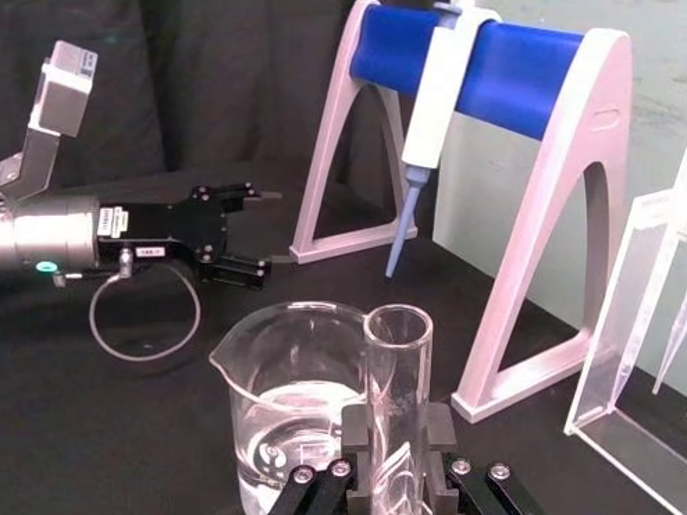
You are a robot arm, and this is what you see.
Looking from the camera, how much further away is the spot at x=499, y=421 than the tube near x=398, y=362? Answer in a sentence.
The difference in camera distance, the spot at x=499, y=421 minus the tube near x=398, y=362, is 28.4 cm.
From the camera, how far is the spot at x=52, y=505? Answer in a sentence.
By my estimate, the spot at x=52, y=505 is 34.2 cm from the camera.
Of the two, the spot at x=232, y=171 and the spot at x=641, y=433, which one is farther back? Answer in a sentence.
Between the spot at x=232, y=171 and the spot at x=641, y=433, the greater distance from the camera belongs to the spot at x=232, y=171.
